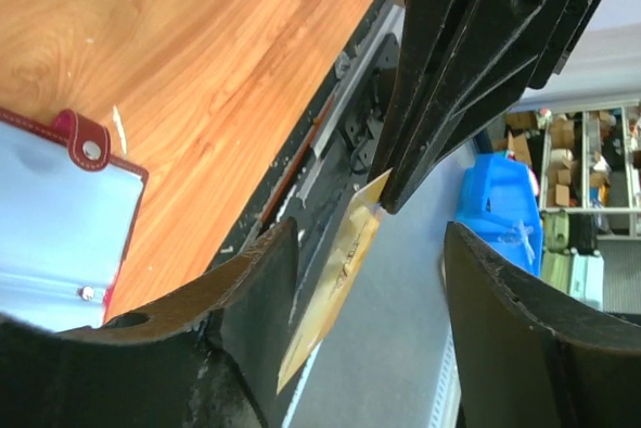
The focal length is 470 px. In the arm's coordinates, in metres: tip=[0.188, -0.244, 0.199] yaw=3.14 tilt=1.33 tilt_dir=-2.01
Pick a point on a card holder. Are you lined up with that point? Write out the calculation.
Card holder: at (23, 202)
Going straight down, the gripper lands at: (55, 234)
Gap right in the picture ≈ -0.017 m
Gap up in the picture ≈ 0.015 m
Picture right, in the arm's axes = (cos(yaw), sin(yaw)) = (cos(3.14), sin(3.14)) = (-1.000, 0.002)
Picture up, in the arm's axes = (-sin(yaw), cos(yaw)) = (-0.002, -1.000)
Move = gap right × picture right + gap up × picture up = -0.017 × (-1.000, 0.002) + 0.015 × (-0.002, -1.000) = (0.017, -0.015) m
Goal = tip + move = (0.188, -0.244) + (0.017, -0.015) = (0.205, -0.259) m
Length of the move = √(0.017² + (-0.015)²) = 0.023 m
Lined up (within 0.02 m)? 0.023 ≥ 0.02, so no
